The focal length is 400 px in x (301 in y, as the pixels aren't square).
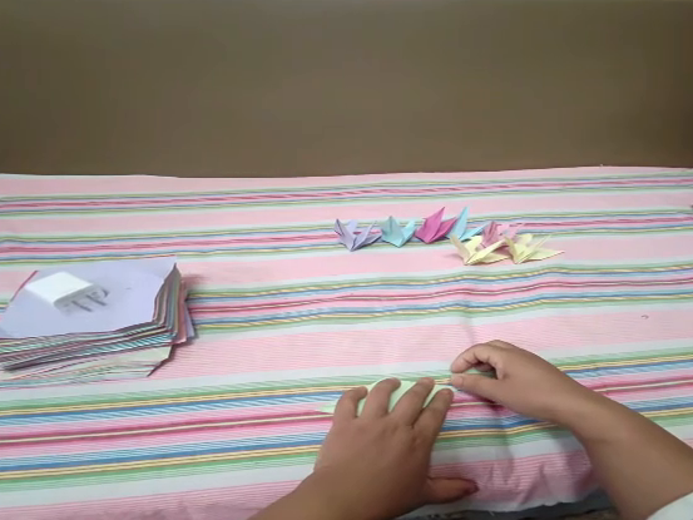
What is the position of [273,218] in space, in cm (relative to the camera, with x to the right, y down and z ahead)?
(-10.5, -8.2, 61.8)

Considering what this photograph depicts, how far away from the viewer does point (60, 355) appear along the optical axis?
37.9cm

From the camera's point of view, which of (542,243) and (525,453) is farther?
(542,243)

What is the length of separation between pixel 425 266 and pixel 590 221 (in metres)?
0.280

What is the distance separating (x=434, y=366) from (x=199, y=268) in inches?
13.34

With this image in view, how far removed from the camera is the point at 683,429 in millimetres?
298

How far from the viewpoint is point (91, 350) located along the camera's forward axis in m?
0.384

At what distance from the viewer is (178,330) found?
40.8 cm

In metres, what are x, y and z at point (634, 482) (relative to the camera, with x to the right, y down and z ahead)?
(0.182, 0.186, 0.223)

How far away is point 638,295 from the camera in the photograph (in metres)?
0.459

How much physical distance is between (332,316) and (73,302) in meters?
0.241

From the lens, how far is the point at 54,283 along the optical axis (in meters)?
0.407

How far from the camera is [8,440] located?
347mm

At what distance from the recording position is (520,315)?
432 millimetres

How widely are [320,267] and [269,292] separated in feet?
0.264

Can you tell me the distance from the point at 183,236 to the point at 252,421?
392mm

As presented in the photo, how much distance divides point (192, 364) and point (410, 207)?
376 mm

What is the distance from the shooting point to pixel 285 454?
32.6 centimetres

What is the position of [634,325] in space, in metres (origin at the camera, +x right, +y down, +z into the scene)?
(0.317, 0.094, 0.404)
